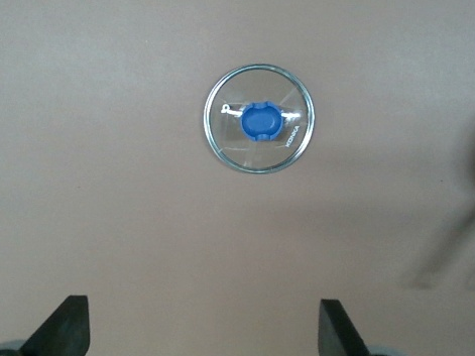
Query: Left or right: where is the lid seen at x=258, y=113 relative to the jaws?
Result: Right
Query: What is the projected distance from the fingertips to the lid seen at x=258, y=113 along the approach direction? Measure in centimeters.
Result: 41.0 cm
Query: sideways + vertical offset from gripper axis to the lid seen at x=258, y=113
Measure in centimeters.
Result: 5.2 cm right / 11.3 cm up
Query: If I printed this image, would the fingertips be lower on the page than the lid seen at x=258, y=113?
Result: Yes
